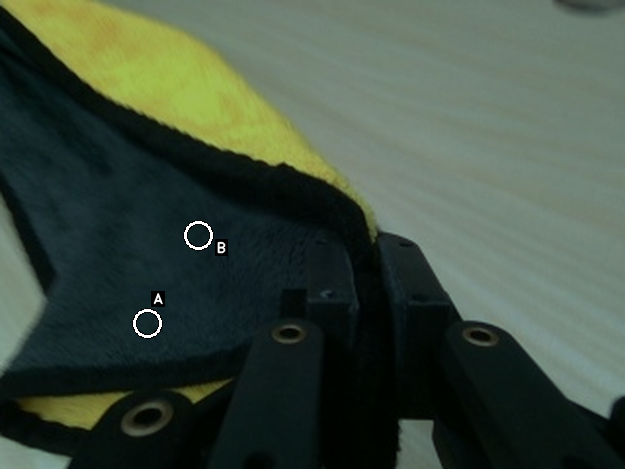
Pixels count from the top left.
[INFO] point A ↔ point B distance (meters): 0.042
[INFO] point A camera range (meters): 0.158
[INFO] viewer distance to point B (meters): 0.181
